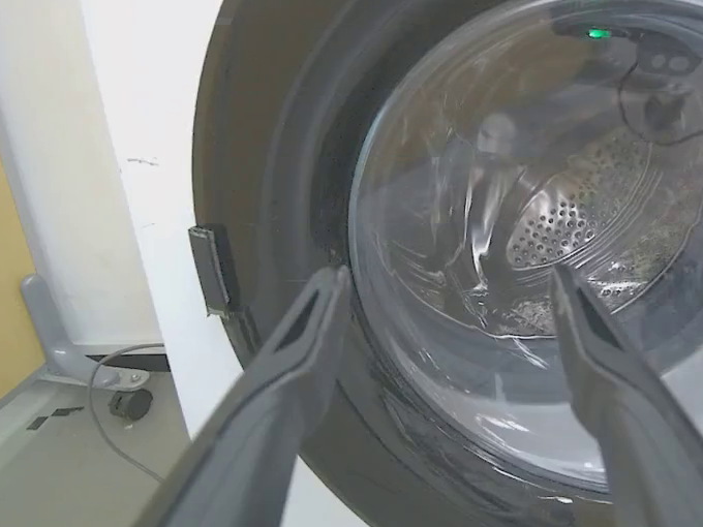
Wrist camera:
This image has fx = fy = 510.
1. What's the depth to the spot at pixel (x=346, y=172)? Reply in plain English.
It's 13.4 inches away.
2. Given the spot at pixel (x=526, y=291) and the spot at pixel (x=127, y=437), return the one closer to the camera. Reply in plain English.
The spot at pixel (x=526, y=291), I think.
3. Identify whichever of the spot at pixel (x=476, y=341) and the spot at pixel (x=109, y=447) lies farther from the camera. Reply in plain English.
Probably the spot at pixel (x=109, y=447).
